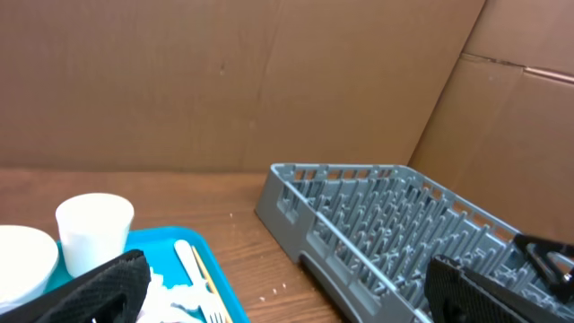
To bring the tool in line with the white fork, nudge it left.
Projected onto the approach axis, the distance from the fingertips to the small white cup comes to 21.9 centimeters.
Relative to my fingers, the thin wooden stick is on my left.
